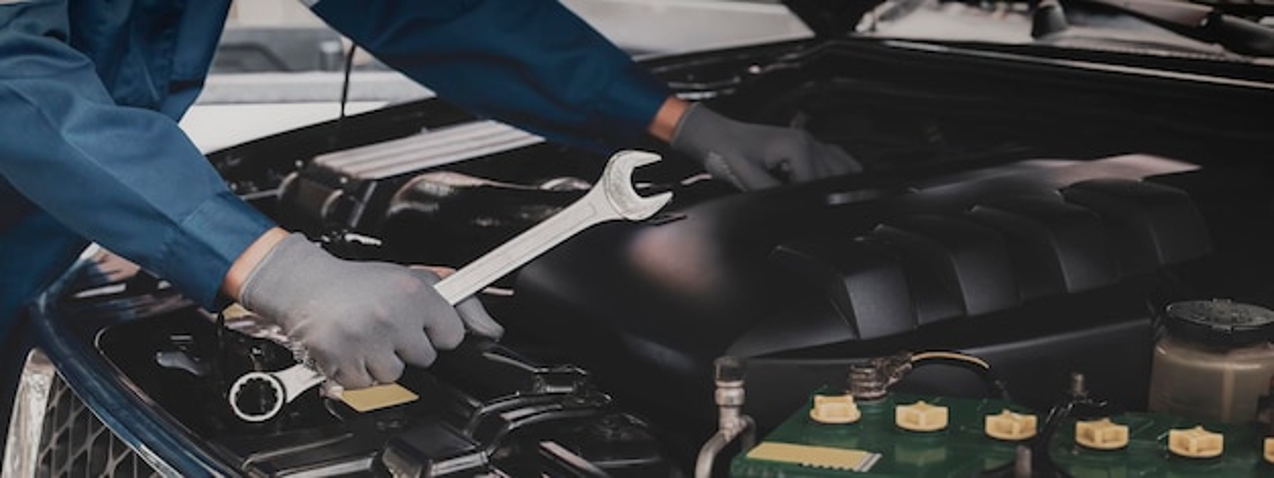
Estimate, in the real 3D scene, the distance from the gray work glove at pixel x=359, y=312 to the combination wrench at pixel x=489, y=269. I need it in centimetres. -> 8.1 cm.
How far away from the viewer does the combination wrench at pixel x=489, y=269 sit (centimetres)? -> 140.6 cm.
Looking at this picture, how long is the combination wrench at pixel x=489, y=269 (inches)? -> 10.8 in.
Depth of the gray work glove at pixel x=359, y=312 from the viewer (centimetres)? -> 137.2 cm.
